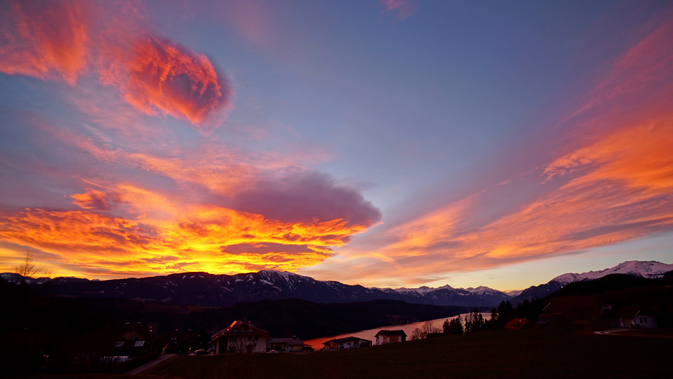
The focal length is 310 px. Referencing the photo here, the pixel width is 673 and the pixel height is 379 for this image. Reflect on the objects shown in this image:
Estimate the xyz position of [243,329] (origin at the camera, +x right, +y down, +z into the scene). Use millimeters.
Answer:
(-18535, 27925, 62469)

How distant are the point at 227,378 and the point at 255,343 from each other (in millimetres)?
2157

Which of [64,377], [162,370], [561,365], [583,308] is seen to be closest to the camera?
[64,377]

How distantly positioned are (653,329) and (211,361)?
55.6m

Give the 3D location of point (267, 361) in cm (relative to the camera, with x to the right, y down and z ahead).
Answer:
(-894, 2224, 4034)

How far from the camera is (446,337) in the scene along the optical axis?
5281 centimetres

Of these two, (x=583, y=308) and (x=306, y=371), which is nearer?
(x=306, y=371)

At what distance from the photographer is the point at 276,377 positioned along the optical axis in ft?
97.7

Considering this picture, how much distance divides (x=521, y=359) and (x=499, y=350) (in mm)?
5970

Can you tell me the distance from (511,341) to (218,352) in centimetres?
4975

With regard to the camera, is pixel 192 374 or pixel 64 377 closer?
pixel 64 377

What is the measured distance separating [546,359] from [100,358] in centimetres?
3680

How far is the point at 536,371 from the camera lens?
2269 cm

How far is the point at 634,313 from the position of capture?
63.8 meters

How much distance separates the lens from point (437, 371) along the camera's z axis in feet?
86.1

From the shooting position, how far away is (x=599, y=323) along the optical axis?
159 ft

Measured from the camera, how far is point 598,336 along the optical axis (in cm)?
3419

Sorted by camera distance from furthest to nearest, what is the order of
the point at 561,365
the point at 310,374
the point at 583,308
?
the point at 583,308 → the point at 310,374 → the point at 561,365

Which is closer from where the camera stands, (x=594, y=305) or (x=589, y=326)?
(x=589, y=326)

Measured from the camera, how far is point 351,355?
42.7 metres

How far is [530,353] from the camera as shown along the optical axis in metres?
28.8

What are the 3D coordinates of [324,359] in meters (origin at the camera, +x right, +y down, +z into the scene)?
(-1.53, 21.39, 39.44)

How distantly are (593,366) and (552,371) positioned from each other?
9.55 feet
